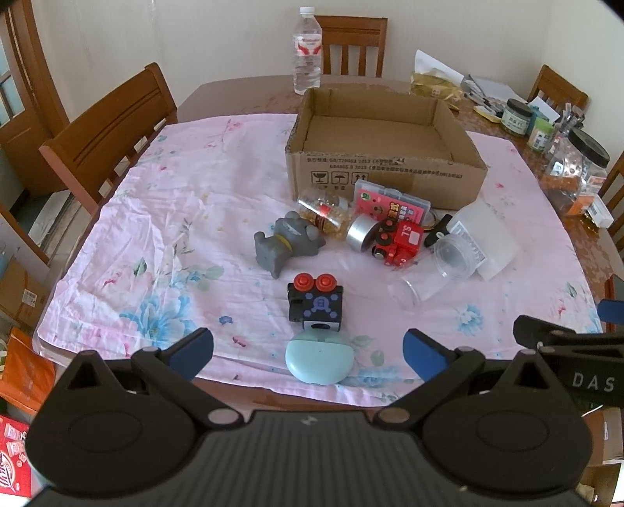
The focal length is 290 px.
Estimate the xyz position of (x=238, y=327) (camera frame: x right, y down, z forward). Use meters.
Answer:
(-0.070, 0.063, 0.276)

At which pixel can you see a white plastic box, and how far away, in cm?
(486, 240), 28.0 cm

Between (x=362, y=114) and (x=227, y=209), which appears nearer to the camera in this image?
(x=227, y=209)

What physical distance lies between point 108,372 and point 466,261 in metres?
0.297

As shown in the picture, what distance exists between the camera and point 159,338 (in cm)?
26.2

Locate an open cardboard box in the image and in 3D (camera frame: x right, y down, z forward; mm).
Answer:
(386, 172), at (91, -106, 323)

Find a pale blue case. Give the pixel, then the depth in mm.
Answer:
[319,361], 237 mm

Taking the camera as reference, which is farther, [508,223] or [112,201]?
[112,201]

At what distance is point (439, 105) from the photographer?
1.461 ft

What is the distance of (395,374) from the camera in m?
0.244

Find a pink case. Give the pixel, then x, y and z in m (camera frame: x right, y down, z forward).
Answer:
(394, 201), at (0.095, -0.068, 0.309)

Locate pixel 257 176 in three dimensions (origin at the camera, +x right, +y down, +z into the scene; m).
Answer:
(-0.076, -0.126, 0.408)

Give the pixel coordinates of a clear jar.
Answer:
[437,269]

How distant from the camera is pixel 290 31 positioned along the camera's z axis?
3.423 feet

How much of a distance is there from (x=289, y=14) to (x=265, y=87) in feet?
2.493

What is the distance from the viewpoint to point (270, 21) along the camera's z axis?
99.7cm

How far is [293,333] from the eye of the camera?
271mm

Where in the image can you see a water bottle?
(307,51)

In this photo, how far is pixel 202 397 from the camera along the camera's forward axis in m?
0.066

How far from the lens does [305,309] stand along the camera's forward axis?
0.257 meters

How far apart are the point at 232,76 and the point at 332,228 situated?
1.359 m

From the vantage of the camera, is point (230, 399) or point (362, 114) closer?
point (230, 399)

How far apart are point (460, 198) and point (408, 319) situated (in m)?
0.183
